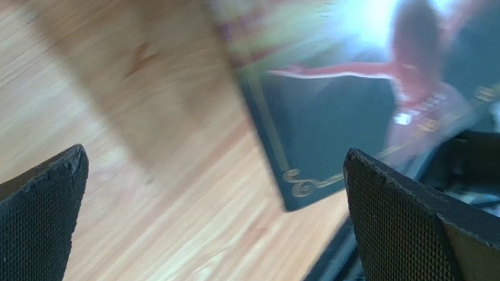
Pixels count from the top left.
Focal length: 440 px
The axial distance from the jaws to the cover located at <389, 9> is 0.05 meters.
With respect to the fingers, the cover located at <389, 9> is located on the right.
